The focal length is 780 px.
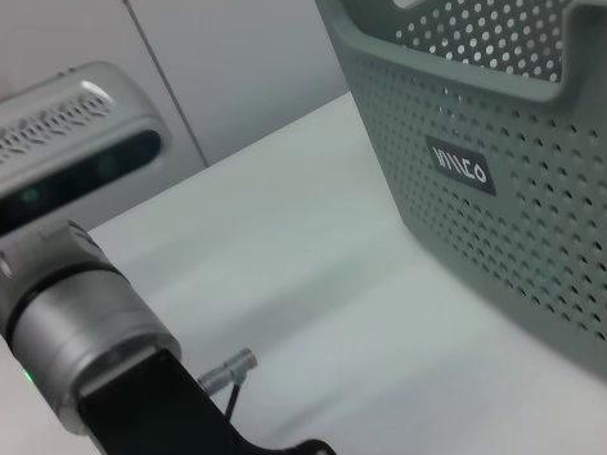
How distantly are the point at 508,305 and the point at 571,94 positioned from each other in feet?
0.560

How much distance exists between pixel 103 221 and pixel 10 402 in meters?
0.339

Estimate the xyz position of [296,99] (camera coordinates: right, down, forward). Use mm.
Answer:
(-8, -147, 895)

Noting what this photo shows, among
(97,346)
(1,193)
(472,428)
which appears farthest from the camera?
(472,428)

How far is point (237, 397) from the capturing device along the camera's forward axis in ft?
1.537

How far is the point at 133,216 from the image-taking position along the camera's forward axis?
78.3cm

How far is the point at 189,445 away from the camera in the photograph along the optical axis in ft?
0.965

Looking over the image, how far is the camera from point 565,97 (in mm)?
271

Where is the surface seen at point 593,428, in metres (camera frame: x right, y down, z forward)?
(0.130, 0.091, 0.350)

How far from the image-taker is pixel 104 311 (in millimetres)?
335

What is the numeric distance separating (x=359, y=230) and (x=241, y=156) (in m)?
0.262

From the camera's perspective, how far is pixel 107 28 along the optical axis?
80.6 cm

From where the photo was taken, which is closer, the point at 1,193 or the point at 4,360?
the point at 1,193

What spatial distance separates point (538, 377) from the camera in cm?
38.8

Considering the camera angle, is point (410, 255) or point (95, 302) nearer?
point (95, 302)

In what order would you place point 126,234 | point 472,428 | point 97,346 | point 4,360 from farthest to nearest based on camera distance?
point 126,234, point 4,360, point 472,428, point 97,346

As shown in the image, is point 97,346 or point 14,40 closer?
point 97,346

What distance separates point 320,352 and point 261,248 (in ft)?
0.527

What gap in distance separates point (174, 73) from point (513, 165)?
0.580m

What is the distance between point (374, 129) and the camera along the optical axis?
1.576ft

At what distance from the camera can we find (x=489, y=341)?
0.424 metres

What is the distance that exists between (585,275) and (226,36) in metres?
0.599

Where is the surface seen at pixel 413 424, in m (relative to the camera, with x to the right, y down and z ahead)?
(0.056, 0.100, 0.394)
